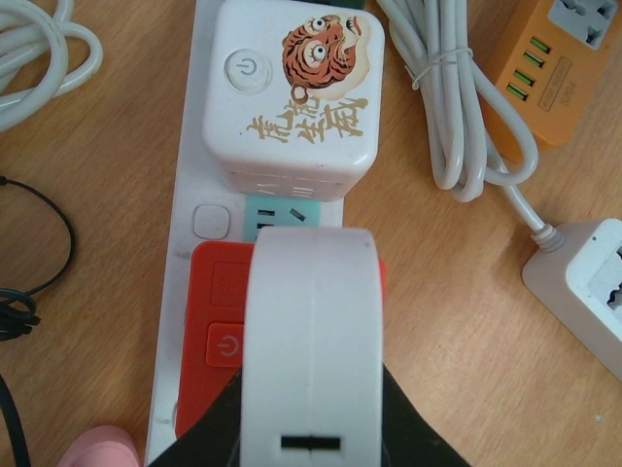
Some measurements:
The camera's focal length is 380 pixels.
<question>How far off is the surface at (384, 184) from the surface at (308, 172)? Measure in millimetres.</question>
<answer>98 millimeters</answer>
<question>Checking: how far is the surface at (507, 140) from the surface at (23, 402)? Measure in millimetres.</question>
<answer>273 millimeters</answer>
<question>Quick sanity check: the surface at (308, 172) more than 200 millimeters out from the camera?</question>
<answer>no</answer>
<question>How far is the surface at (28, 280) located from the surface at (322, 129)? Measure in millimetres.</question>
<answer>166 millimeters</answer>
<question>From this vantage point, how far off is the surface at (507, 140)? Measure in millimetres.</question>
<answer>198 millimeters</answer>
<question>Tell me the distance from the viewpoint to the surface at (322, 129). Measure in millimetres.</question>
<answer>120 millimeters</answer>
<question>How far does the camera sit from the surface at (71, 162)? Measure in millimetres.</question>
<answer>193 millimeters</answer>
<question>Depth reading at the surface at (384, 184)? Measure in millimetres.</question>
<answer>213 millimeters</answer>
